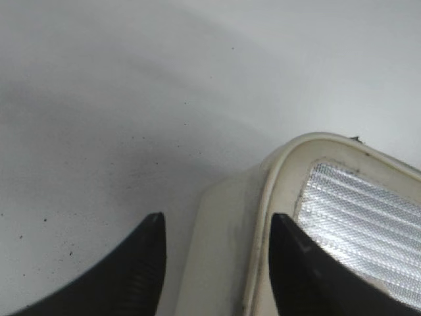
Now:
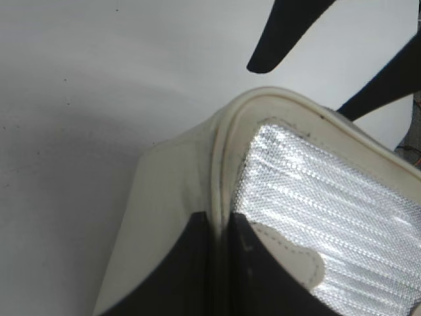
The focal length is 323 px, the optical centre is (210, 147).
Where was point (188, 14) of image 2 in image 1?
[292, 60]
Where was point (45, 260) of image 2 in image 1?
hidden
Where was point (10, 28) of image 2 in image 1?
[148, 57]
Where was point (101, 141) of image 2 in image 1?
[208, 163]
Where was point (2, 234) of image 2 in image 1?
[121, 232]
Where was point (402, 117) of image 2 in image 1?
out of view
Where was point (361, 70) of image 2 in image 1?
out of view
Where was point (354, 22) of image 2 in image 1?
out of view
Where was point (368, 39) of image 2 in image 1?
out of view
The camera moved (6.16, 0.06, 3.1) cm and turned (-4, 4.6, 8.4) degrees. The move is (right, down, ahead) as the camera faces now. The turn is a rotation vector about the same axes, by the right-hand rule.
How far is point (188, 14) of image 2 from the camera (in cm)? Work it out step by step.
In image 1: (292, 60)
Lens distortion: small
Without the rotation = (292, 60) rotated by (4, -4.6, -8.4) degrees = (251, 28)
Disparity in x = 251 − 188 = 63 px
Pixels from centre = 251 − 210 = 41 px
Depth = (focal length × move right − pixels from centre × move ahead) ÷ disparity = (323 × 6.16 − 41 × 3.1) ÷ 63 = (1989.68 − 127.1) ÷ 63 = 1862.58 ÷ 63 = 29.6 cm
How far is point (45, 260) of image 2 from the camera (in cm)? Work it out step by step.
In image 1: hidden, so can't triangulate
Depth by eye ≈ 23.0 cm
